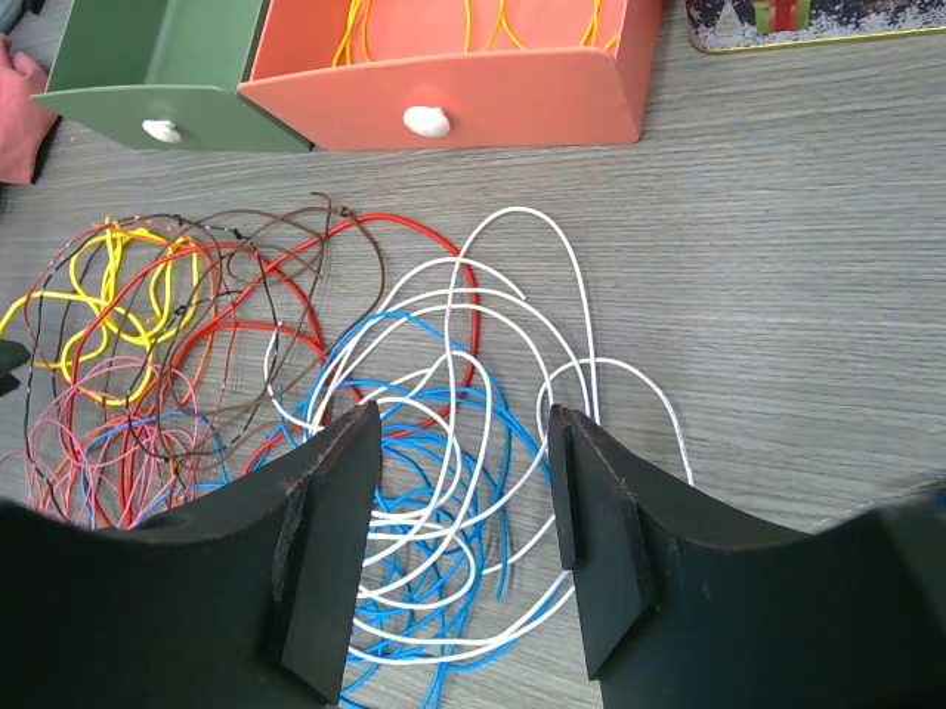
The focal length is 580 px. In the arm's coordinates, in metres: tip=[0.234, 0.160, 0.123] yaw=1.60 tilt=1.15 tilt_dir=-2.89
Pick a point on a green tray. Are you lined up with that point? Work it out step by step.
Green tray: at (169, 62)
Where the gripper would land if it went straight down: (583, 448)
Gap right in the image ~ -0.293 m
Gap up in the image ~ 0.284 m
Image right, in the arm's axes = (cos(yaw), sin(yaw)) = (cos(1.60), sin(1.60)) = (-0.029, 1.000)
Image up, in the arm's axes = (-sin(yaw), cos(yaw)) = (-1.000, -0.029)
Move = gap right * image right + gap up * image up = -0.293 * (-0.029, 1.000) + 0.284 * (-1.000, -0.029) = (-0.276, -0.301) m
New position = tip + move = (0.234, 0.160) + (-0.276, -0.301) = (-0.042, -0.141) m
Distance to move = sqrt((-0.276)**2 + (-0.301)**2) = 0.408 m
Lined up (within 0.02 m)? 0.408 >= 0.02, so no
